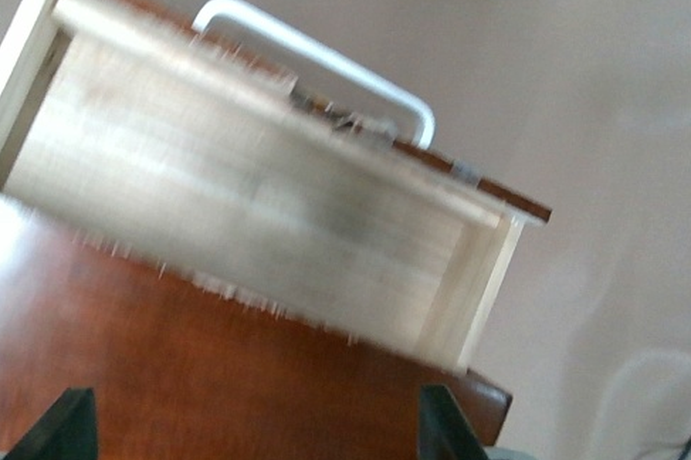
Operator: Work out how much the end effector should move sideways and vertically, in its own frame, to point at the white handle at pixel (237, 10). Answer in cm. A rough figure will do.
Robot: Left by 3 cm; up by 20 cm.
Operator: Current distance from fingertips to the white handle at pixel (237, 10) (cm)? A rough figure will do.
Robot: 38 cm.
